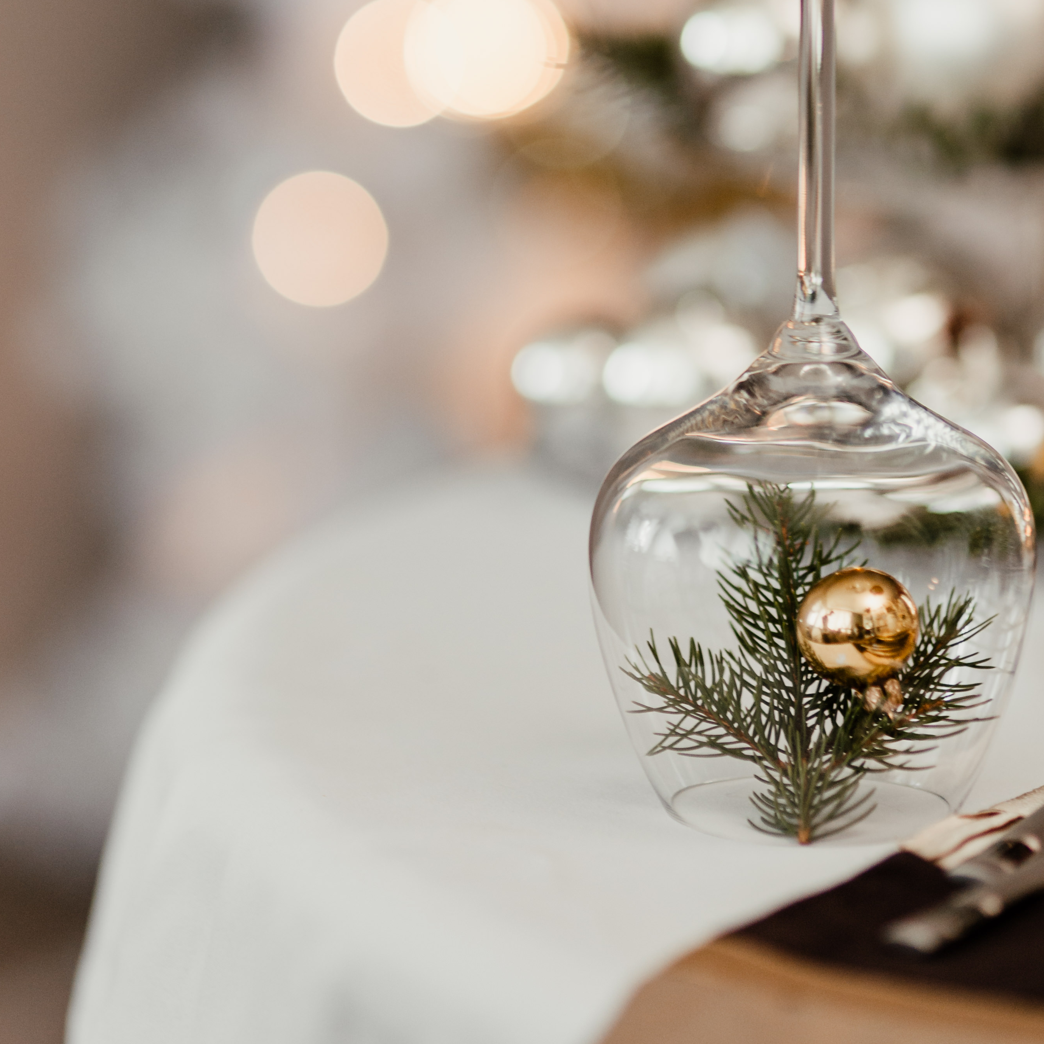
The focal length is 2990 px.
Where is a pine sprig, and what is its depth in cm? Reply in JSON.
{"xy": [792, 692], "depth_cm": 66.0}
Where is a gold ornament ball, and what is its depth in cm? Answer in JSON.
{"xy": [856, 627], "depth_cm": 65.3}
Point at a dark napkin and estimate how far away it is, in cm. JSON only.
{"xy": [990, 952], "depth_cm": 60.4}
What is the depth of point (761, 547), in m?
0.663
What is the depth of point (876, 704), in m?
0.661
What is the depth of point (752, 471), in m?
0.661
